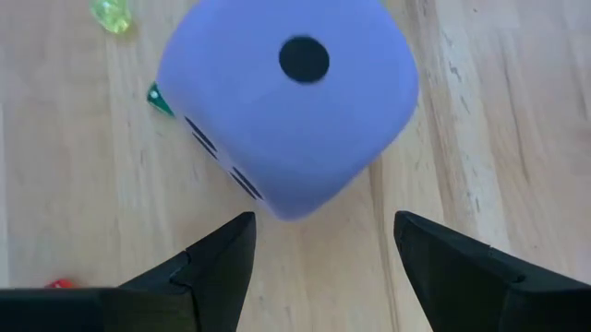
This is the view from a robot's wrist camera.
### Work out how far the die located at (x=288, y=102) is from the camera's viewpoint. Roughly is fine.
90 mm

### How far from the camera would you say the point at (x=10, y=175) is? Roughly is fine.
141 mm

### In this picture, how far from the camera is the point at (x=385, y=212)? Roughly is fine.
180 mm

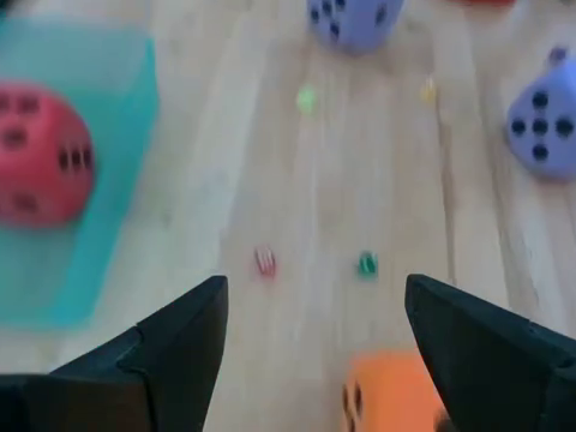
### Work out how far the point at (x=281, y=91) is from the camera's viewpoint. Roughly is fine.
402 mm

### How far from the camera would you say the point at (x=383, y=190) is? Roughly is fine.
352 mm

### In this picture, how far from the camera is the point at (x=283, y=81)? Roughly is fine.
410 mm

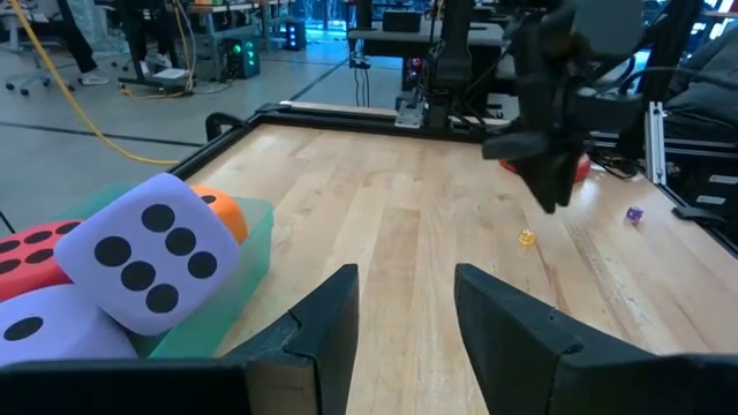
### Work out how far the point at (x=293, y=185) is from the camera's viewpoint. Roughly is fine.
551 mm

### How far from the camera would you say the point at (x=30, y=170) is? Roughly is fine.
2413 mm

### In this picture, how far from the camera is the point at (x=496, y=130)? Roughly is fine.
727 mm

